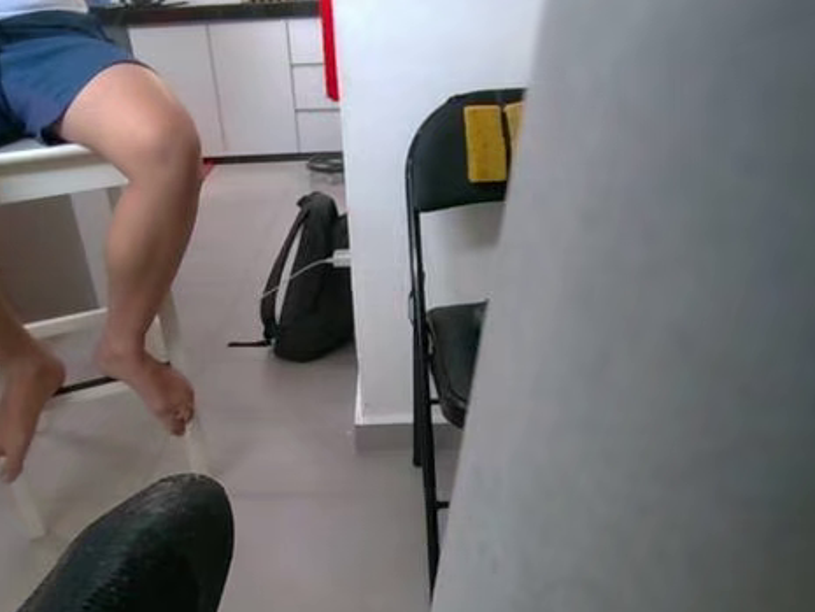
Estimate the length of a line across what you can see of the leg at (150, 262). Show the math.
Physical size ≈ 52.5 cm
Endpoints: (117, 65), (179, 433)
Size in the image = √((179 - 117)² + (433 - 65)²) = 373 px
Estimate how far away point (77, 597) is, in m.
0.072
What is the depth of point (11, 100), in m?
0.939
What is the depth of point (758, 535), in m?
0.074
